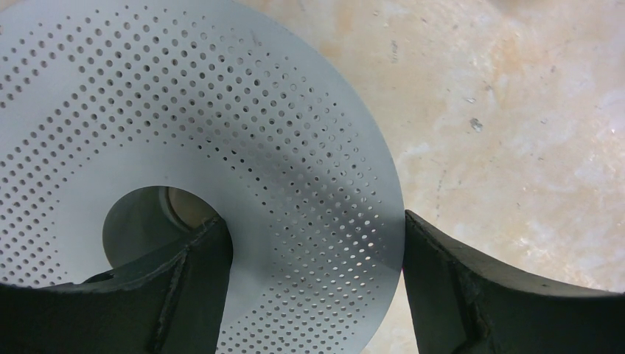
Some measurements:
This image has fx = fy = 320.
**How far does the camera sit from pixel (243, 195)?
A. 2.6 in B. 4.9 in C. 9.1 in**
B

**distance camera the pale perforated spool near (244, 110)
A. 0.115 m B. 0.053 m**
A

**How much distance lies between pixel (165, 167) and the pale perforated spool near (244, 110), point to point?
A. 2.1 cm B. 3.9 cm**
B

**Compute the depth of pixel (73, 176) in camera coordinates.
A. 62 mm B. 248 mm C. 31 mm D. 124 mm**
D

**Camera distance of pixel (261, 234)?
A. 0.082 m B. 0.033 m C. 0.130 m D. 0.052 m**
C

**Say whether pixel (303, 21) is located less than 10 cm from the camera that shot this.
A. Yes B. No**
B

